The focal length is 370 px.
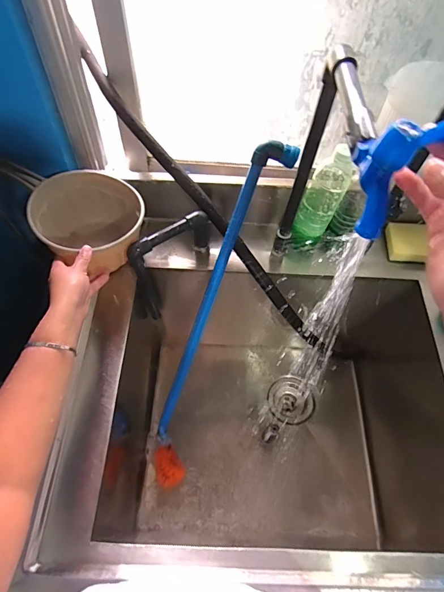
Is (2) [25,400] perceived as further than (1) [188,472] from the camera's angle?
No

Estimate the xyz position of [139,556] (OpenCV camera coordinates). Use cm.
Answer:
(-10.5, 32.9, 46.3)

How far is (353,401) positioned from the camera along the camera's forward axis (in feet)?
3.019

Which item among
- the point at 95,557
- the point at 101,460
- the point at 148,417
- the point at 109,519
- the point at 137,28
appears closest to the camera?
the point at 95,557

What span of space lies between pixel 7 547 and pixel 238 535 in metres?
0.589

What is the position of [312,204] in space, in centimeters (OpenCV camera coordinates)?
(15.6, -15.9, 63.4)

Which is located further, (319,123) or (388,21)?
(388,21)

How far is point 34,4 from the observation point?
491 millimetres

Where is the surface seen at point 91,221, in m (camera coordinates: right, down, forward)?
(-0.248, -0.142, 0.698)

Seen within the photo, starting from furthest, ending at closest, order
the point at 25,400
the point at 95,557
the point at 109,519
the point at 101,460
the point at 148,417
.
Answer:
the point at 148,417 > the point at 109,519 > the point at 101,460 > the point at 95,557 > the point at 25,400

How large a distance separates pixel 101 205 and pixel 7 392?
0.389 m

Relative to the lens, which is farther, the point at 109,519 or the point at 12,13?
the point at 109,519

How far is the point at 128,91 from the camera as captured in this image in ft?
2.182

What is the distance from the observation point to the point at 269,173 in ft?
2.241

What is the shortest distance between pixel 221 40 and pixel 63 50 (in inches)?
10.82

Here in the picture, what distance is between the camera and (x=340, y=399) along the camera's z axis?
92.5 cm

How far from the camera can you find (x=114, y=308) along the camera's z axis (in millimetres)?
702

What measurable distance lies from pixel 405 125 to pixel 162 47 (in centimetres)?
52.9

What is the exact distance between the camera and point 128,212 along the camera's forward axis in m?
0.697

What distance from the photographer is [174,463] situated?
0.804 m

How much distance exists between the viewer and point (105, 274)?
59.2cm

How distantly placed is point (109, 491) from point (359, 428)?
0.594 meters

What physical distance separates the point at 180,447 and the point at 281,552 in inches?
16.87
